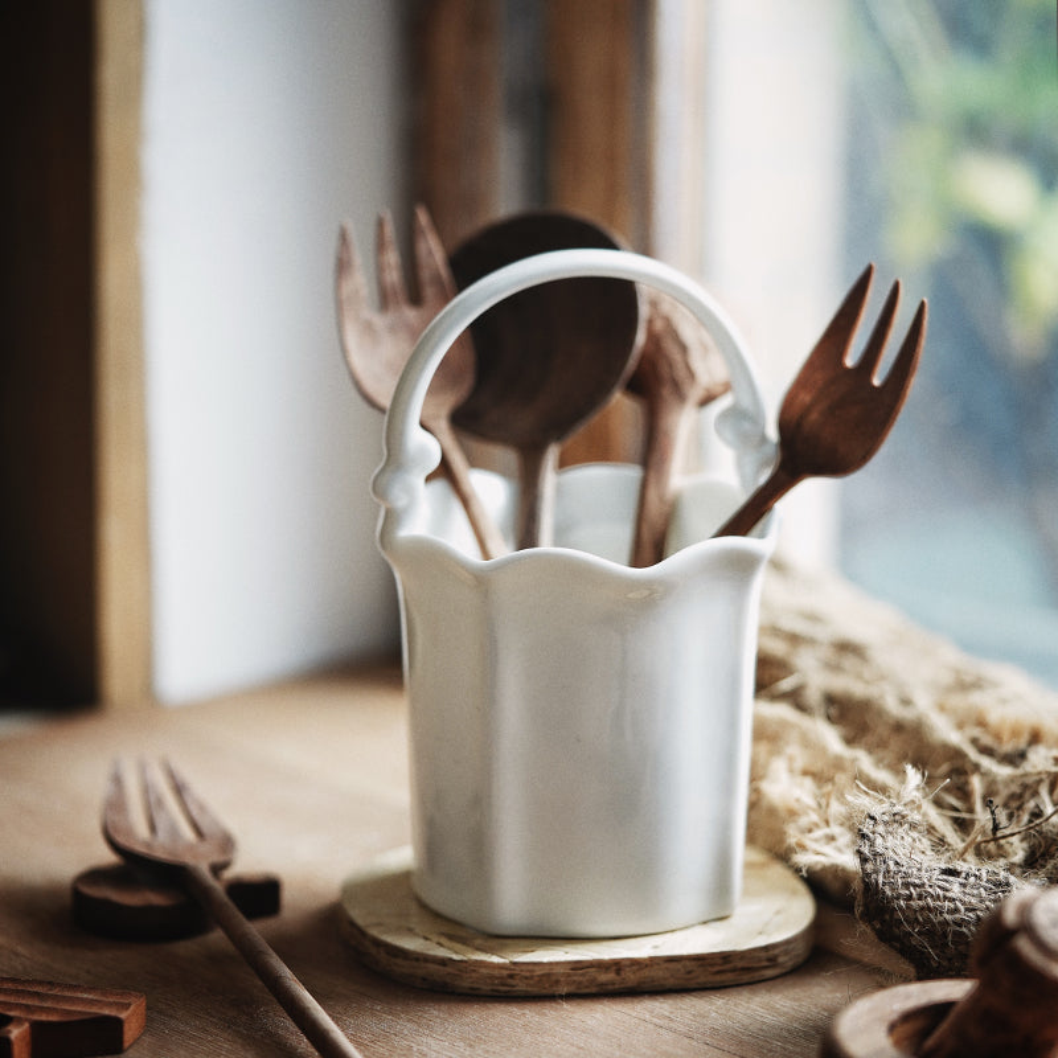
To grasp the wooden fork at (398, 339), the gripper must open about 0.032 m.
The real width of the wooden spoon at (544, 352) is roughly 0.044 m.
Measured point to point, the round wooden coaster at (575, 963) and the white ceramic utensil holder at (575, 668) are 0.070 m apart.
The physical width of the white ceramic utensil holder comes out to 0.082 m.
